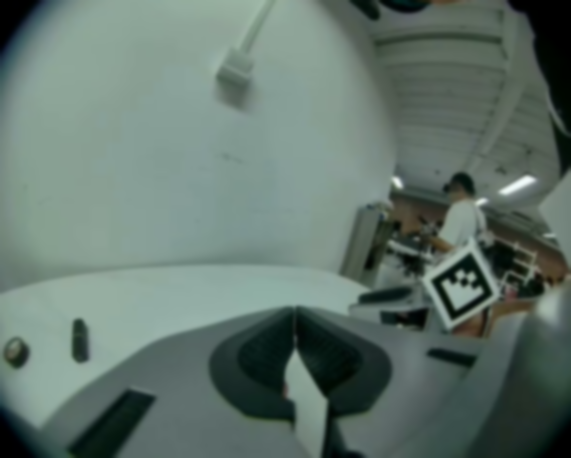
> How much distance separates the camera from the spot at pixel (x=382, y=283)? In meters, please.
1.30
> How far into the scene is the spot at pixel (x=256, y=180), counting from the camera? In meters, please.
0.48
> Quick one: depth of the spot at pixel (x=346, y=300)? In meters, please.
0.38
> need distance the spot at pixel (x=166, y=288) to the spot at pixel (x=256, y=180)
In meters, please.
0.40
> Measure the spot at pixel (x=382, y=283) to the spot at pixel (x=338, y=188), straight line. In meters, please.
1.17
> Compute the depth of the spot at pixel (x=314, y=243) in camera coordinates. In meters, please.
0.80
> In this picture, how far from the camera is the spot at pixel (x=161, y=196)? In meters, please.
0.32
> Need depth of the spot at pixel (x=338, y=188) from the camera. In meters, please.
0.81
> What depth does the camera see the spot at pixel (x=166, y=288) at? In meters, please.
0.28
